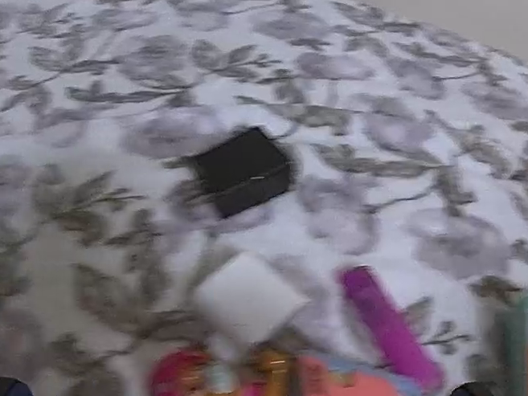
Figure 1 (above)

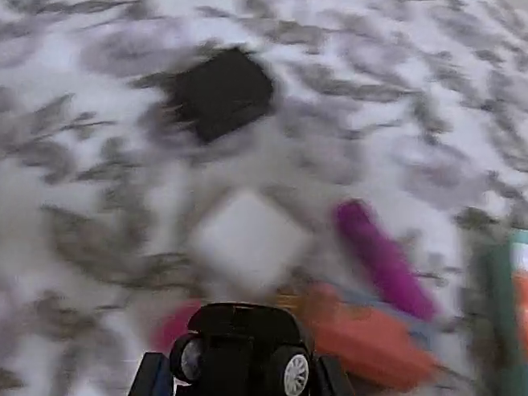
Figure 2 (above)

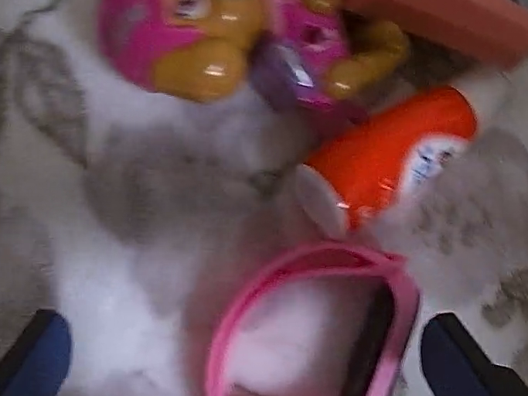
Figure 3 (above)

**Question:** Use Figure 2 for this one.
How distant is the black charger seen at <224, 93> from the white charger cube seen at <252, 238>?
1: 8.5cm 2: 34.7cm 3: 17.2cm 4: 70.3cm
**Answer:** 1

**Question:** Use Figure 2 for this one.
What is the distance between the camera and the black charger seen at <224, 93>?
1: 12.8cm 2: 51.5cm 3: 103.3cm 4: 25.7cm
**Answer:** 4

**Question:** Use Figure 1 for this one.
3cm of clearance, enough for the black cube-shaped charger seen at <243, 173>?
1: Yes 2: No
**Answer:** 2

